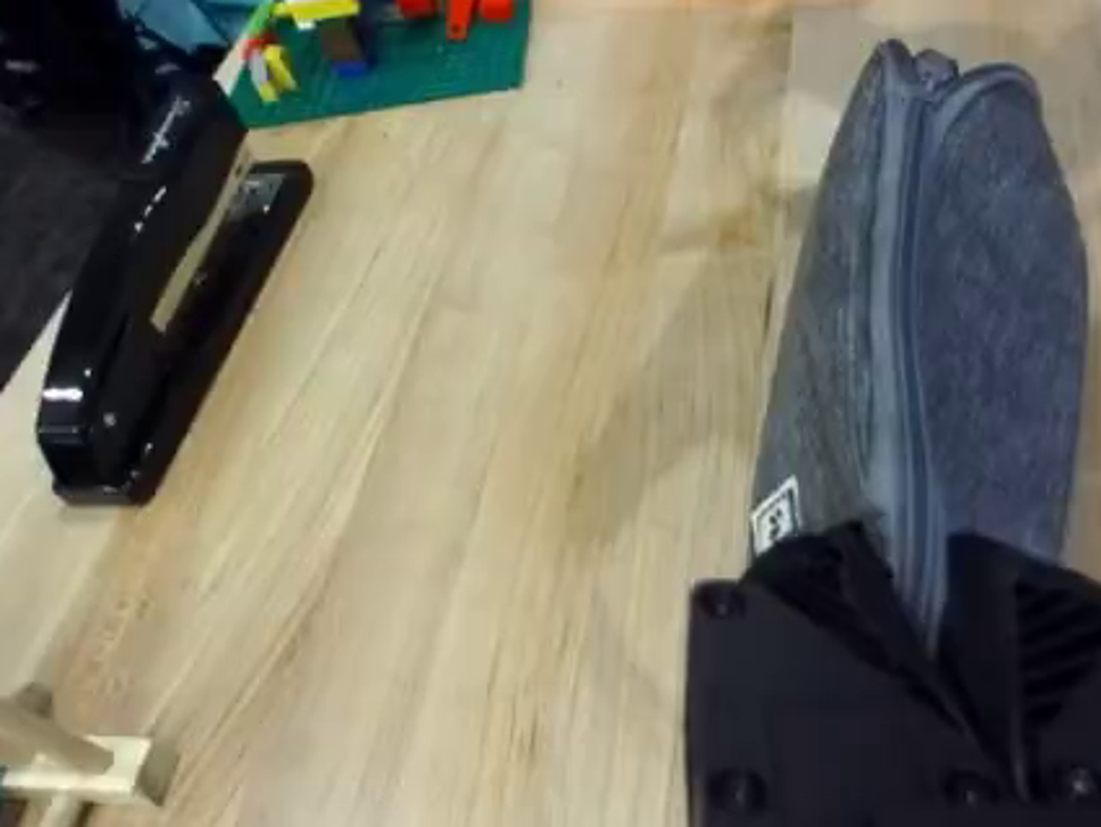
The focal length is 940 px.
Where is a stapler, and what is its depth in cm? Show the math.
Location: (154, 325)
Endpoints: (59, 495), (245, 133)
Span in pixels = sqrt((245 - 59)^2 + (495 - 133)^2) = 407 px
Real span: about 16.9 cm
Distance from the camera = focal length * real span / span in pixels = 940 * 16.9 / 407 = 39.0 cm
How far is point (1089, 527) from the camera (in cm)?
27.7
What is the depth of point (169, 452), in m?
0.352
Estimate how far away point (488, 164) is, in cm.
43.0
